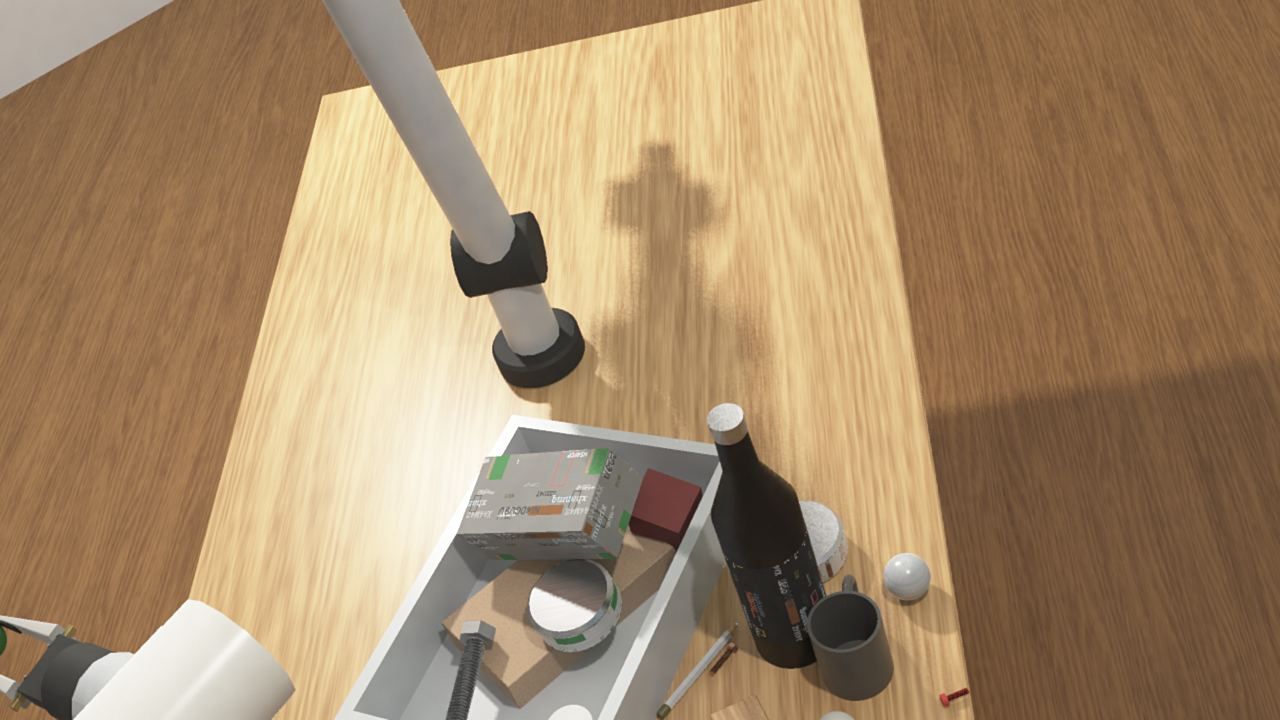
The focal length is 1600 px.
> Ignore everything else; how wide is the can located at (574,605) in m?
~0.08 m
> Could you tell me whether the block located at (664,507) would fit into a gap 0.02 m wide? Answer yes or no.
no
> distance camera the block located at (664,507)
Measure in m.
~1.53 m
